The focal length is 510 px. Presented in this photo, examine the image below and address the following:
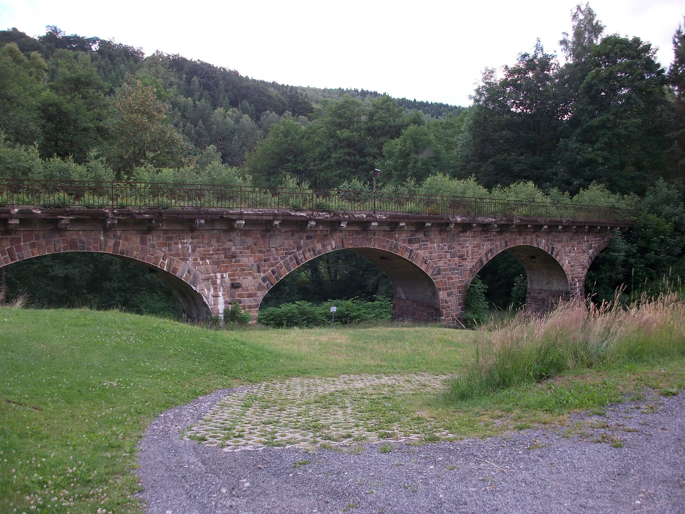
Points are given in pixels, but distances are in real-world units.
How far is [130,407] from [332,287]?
3114cm

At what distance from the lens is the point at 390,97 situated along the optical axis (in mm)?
41498

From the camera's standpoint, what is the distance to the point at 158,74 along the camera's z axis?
51.4 meters

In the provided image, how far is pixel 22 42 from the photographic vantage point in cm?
5256

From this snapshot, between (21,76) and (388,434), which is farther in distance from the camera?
(21,76)

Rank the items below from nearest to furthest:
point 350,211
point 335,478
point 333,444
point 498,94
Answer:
point 335,478 < point 333,444 < point 350,211 < point 498,94

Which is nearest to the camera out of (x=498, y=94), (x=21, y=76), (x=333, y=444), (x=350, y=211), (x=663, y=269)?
(x=333, y=444)

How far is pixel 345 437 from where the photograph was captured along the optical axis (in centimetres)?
546

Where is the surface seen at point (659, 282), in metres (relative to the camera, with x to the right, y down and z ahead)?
(15.14, 1.20, 24.31)

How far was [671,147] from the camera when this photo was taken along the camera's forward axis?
33294 millimetres

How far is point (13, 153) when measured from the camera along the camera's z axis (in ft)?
67.9

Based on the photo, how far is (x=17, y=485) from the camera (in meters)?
3.75

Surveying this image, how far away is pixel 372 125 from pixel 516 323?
34507 mm

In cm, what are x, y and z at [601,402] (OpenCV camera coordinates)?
(266, 149, 523)

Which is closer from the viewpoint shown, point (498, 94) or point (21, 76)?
point (21, 76)

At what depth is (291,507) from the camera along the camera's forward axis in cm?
380

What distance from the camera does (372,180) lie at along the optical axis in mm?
37749

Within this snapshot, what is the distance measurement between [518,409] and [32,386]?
5.70 metres

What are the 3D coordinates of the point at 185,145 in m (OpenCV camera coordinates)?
(-9.52, -6.76, 30.91)

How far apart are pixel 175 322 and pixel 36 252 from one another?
3.44 metres

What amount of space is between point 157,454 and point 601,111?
35448 mm

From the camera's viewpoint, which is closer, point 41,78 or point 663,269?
point 663,269

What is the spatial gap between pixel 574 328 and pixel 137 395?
602 centimetres
